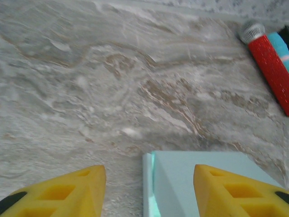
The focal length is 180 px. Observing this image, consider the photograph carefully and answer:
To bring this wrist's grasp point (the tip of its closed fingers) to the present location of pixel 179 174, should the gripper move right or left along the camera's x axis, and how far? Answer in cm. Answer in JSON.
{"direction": "right", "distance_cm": 3.6}

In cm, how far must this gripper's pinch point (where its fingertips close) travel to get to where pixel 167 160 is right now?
12.9

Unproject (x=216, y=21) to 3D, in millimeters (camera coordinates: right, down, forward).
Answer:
(164, -206, 416)

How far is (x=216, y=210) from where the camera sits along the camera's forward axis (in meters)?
0.06

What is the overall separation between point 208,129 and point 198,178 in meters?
0.24

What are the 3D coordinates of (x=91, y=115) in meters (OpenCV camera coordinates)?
(-0.082, 0.010, 0.260)

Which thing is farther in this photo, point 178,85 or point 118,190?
point 178,85

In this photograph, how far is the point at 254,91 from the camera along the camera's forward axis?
378mm

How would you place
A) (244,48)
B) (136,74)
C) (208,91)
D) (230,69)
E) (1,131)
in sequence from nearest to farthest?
(1,131)
(136,74)
(208,91)
(230,69)
(244,48)

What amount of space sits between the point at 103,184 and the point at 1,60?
0.26 m

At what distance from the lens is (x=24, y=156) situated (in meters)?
0.22

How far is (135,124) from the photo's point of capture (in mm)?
276

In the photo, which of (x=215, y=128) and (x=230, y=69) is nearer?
(x=215, y=128)

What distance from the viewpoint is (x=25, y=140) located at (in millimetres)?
225

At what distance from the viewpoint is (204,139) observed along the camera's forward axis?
0.30 meters

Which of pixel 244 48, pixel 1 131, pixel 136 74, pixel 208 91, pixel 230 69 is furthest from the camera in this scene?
pixel 244 48

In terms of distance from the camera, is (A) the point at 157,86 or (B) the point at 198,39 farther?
(B) the point at 198,39

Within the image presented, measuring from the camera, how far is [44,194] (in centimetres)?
6.6

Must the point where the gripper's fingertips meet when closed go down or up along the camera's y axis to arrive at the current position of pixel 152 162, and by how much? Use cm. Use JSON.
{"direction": "down", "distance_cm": 3.3}

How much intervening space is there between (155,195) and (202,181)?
14.1cm

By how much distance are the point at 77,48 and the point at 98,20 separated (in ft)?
0.24

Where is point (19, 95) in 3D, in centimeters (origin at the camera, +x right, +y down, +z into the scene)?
(-17.5, -1.8, 24.0)

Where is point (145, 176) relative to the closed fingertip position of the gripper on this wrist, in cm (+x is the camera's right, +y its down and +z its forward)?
(-0.2, 5.3, 13.8)

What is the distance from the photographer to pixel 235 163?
0.787 ft

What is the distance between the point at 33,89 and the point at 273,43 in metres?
0.48

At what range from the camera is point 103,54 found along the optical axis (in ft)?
0.98

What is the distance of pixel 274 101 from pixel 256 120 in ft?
0.27
